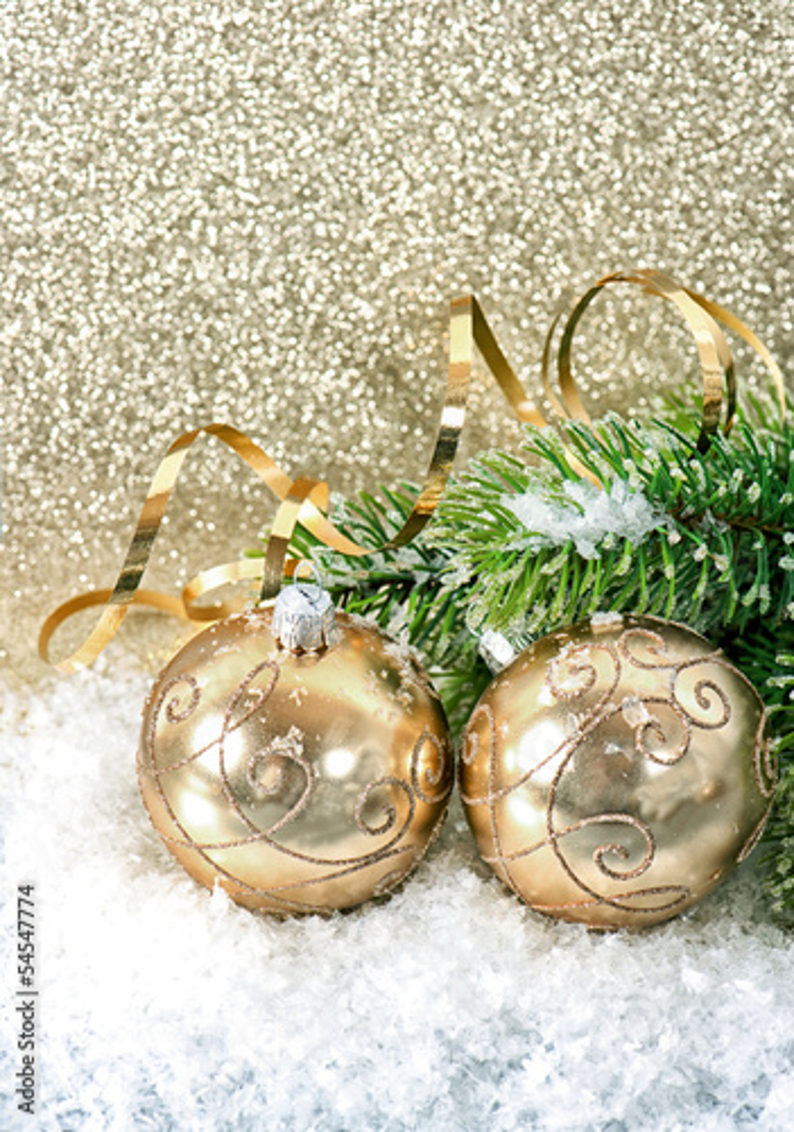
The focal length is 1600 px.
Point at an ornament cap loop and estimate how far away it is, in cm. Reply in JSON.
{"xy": [306, 616], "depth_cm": 32.6}
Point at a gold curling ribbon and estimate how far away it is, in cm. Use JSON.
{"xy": [439, 467], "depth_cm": 34.3}
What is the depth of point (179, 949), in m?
0.33
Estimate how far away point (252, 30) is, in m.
0.41
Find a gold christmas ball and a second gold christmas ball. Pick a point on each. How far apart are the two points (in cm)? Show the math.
Gold christmas ball: pixel (295, 764), depth ≈ 32.2 cm
Second gold christmas ball: pixel (616, 773), depth ≈ 31.8 cm
Offset across the image ≈ 6.4 cm
Depth offset = 32.2 - 31.8 = 0.4 cm
Straight-line distance = sqrt(offset across the image^2 + depth offset^2) = sqrt(6.4^2 + 0.4^2) = 6.4 cm
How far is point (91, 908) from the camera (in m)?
0.34
